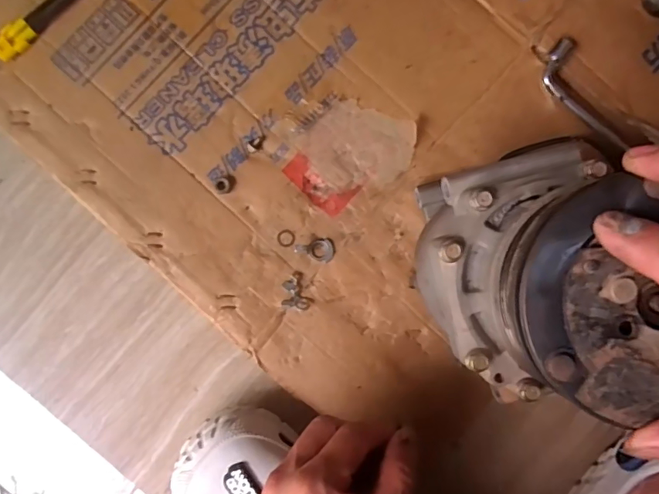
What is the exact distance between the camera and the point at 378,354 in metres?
0.39

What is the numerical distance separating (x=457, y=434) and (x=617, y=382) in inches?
8.90

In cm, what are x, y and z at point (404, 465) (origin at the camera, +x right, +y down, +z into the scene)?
(4.4, 12.9, 28.9)

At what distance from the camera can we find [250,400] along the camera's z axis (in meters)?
0.40

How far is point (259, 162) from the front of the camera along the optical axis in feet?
1.26

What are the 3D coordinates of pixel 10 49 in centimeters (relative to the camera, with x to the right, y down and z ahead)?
(-24.6, -15.3, 36.3)

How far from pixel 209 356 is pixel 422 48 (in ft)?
0.98

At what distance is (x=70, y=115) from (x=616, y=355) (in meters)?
0.39

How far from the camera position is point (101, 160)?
374 millimetres

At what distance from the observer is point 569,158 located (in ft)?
0.96

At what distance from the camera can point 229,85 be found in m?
0.38

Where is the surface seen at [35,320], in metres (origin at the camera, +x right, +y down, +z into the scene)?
(-0.236, 0.059, 0.379)

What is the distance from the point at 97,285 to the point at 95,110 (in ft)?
0.46

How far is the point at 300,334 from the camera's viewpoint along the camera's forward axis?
1.264 ft

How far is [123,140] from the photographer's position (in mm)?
375

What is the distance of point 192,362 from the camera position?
1.286 ft

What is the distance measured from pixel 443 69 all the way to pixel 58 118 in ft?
1.00

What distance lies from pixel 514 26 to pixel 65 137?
1.190 ft
